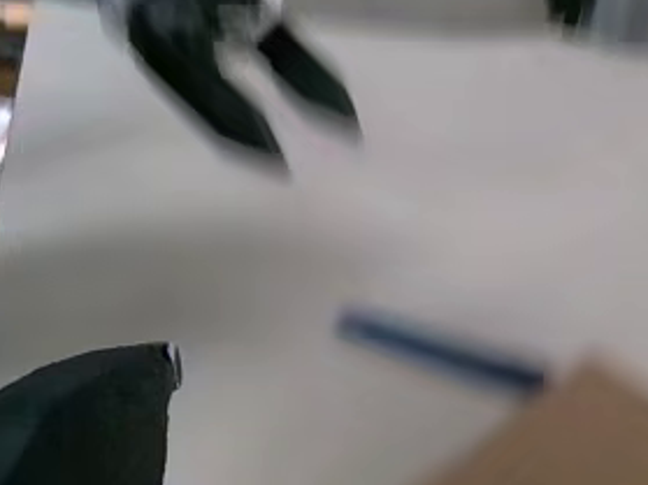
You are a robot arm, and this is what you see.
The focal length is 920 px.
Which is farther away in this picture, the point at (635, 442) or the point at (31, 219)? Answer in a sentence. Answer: That's the point at (31, 219).
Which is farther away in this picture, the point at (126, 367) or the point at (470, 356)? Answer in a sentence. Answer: That's the point at (470, 356).
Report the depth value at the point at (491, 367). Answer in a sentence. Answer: It's 0.400m away.
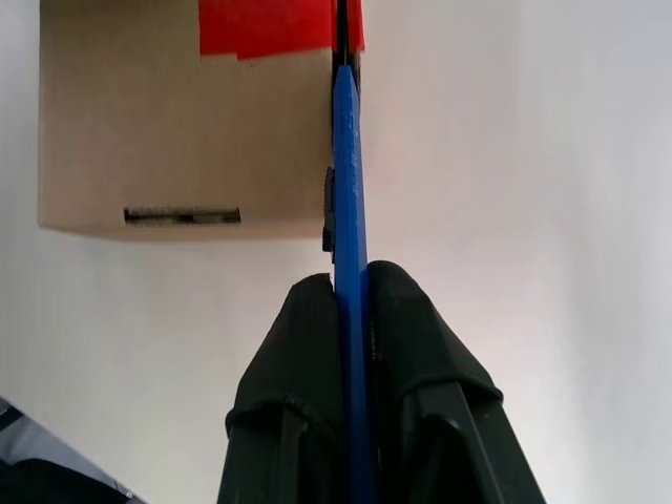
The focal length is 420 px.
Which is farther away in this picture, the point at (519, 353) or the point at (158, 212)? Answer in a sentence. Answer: That's the point at (519, 353).
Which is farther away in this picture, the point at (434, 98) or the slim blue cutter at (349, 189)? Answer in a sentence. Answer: That's the point at (434, 98).
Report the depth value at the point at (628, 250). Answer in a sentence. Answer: It's 0.176m away.
